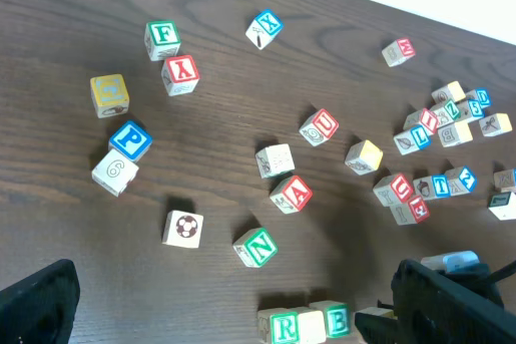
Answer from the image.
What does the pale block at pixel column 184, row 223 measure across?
0.034 meters
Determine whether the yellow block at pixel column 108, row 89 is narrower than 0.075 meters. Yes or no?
yes
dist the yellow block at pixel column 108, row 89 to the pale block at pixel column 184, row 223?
0.147 meters
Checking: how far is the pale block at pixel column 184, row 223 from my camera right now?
0.305 meters
